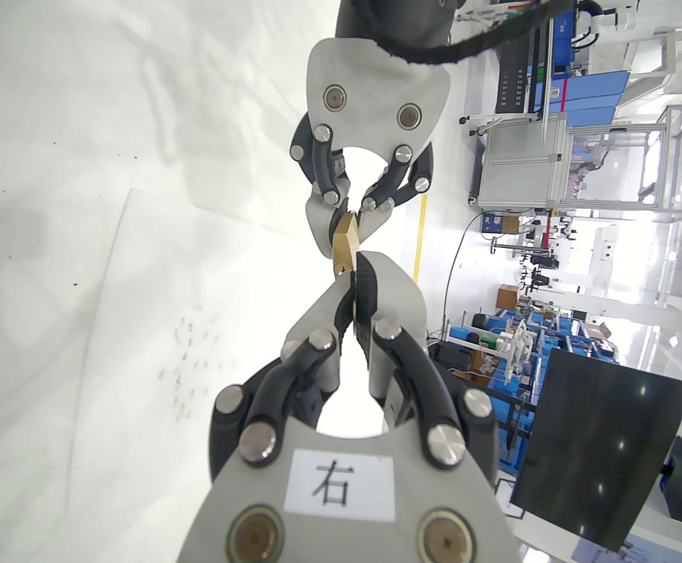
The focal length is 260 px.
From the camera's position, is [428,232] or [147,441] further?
[428,232]

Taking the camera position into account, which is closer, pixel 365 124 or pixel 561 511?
pixel 365 124

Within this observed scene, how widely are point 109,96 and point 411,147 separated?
0.23 meters

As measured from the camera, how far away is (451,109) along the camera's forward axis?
231.3 cm

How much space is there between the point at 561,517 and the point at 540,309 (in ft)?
16.65

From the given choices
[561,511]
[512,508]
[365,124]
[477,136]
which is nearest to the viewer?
[365,124]

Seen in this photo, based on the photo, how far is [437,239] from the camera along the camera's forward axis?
251.1cm

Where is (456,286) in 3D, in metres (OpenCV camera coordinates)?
(1.374, 0.220, 3.182)

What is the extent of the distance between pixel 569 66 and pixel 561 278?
5.04m

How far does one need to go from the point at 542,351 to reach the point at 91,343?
496.0cm

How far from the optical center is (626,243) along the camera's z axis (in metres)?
4.67

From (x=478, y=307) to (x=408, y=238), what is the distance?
110.44 inches

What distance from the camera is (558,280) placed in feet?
18.70

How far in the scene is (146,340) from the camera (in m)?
0.22

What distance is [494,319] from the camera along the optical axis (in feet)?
13.53

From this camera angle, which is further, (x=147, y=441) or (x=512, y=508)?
(x=512, y=508)

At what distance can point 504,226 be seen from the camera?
11.407 ft

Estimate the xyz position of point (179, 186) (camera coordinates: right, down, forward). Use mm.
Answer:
(-153, -75, 223)

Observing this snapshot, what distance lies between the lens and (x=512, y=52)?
2.30m

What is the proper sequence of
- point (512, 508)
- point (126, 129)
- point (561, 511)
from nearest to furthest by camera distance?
point (126, 129)
point (561, 511)
point (512, 508)

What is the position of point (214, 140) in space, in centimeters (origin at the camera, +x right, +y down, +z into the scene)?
(-12.8, -12.4, 23.8)

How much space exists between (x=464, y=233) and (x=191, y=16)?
328.3 cm

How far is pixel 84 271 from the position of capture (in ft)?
0.60
